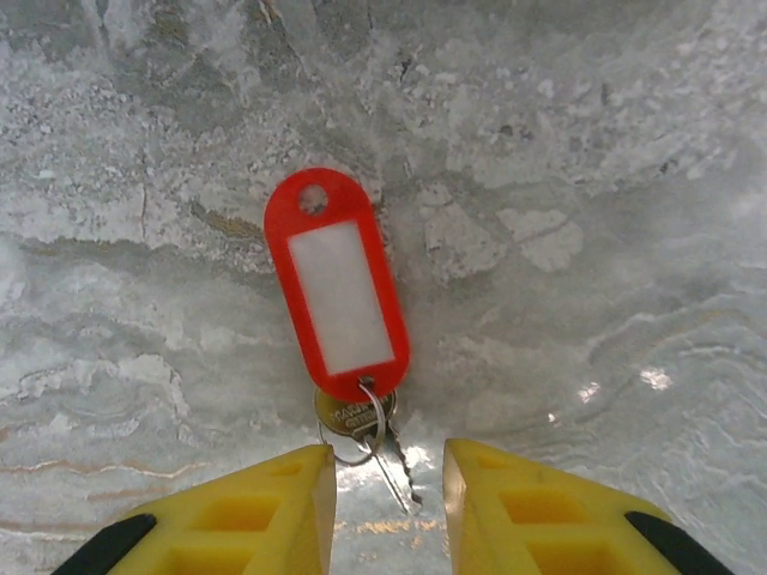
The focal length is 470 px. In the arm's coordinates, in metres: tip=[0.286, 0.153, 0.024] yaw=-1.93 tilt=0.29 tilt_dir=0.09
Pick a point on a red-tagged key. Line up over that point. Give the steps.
Red-tagged key: pixel (339, 288)
Where the gripper would land: (396, 438)
Offset right in the image: about -0.011 m
Offset up in the image: about 0.034 m
Image right, in the arm's axes = (cos(yaw), sin(yaw)) = (cos(-1.93), sin(-1.93)) = (-0.352, -0.936)
Image up, in the arm's axes = (-sin(yaw), cos(yaw)) = (0.936, -0.352)
Move = offset right * image right + offset up * image up = -0.011 * (-0.352, -0.936) + 0.034 * (0.936, -0.352) = (0.036, -0.002) m
New position = tip + move = (0.286, 0.153) + (0.036, -0.002) = (0.322, 0.151) m
Length of the move = sqrt(0.036^2 + (-0.002)^2) = 0.036 m
Lined up before the move (within 0.02 m)? 0.036 >= 0.02, so no
